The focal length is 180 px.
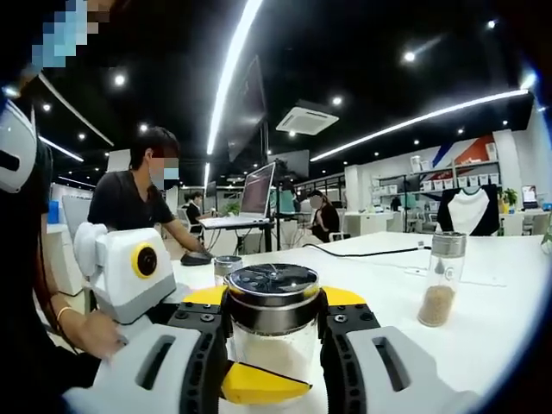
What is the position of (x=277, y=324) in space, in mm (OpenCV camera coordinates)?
(2, 58, 76)

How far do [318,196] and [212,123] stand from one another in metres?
2.345

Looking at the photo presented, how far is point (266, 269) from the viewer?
10.9cm

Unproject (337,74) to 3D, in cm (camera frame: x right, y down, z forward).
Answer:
(94.0, -194.6, 203.6)

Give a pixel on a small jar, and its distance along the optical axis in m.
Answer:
(226, 265), 0.247 m

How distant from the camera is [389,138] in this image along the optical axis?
4.136 m

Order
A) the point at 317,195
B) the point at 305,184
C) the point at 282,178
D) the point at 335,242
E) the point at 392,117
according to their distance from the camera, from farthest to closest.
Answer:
the point at 305,184, the point at 392,117, the point at 317,195, the point at 282,178, the point at 335,242

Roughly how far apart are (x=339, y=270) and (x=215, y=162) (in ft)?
18.932

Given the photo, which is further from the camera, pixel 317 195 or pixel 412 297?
pixel 317 195

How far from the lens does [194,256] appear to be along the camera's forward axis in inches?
20.05

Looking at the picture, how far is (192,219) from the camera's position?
11.436 feet

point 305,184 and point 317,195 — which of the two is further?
point 305,184

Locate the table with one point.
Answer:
(501, 337)

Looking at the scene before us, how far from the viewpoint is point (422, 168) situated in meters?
3.664

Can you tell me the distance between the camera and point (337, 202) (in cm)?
561.0

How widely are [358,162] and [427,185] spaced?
2389 millimetres

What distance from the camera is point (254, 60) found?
2.063ft

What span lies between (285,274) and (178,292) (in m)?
0.114

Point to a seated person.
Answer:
(138,202)

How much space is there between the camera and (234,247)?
6.730 ft
